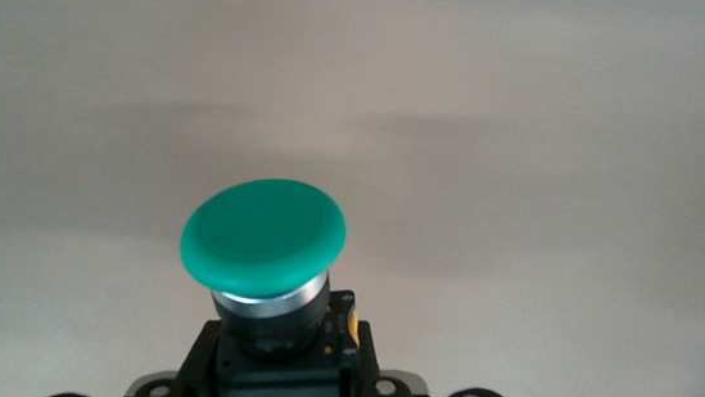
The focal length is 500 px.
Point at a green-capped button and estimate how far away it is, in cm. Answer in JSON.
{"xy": [265, 237], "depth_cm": 11.4}
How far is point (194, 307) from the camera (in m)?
0.250
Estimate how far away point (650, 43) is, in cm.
17.8
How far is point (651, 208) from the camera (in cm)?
21.7
